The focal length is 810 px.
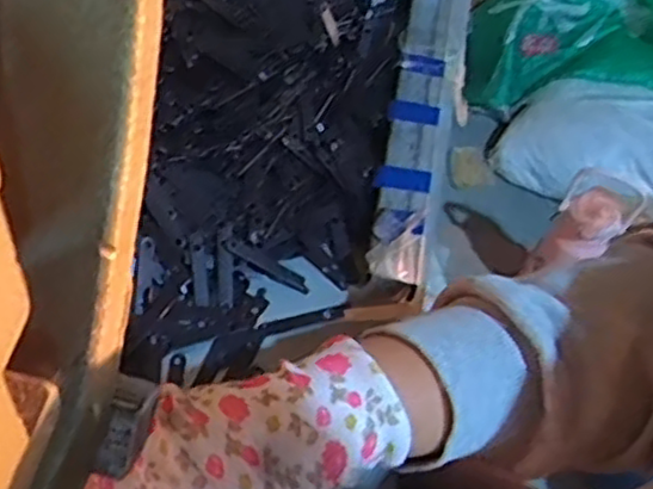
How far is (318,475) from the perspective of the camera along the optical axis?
0.32m

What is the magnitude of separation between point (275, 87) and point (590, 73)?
1.37 metres

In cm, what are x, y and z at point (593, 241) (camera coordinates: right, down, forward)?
(41.0, -0.2, 133.3)

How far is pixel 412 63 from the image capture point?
1.827 ft

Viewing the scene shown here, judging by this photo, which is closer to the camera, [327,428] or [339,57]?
[327,428]

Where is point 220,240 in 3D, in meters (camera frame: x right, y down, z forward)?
(-0.060, -0.002, 0.455)

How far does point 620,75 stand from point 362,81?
4.370ft

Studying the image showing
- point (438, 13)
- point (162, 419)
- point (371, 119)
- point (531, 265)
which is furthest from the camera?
point (531, 265)

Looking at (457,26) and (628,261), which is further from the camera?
(457,26)

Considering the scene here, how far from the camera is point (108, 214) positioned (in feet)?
0.54

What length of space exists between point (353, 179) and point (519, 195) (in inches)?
50.03

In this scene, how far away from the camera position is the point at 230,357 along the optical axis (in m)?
0.43

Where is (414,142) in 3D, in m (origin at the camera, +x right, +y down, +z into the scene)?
(0.053, -0.062, 0.515)

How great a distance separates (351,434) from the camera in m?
0.33

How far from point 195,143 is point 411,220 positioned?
0.13m

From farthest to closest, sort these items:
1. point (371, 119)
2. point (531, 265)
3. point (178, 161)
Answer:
point (531, 265) → point (371, 119) → point (178, 161)

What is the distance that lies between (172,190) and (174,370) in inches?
4.26

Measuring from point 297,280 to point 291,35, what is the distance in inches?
6.49

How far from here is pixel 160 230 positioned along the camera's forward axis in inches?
17.86

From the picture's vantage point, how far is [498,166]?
5.607 ft

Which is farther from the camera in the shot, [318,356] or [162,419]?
[318,356]

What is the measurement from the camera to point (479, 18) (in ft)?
5.61

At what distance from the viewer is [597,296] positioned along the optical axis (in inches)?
15.02
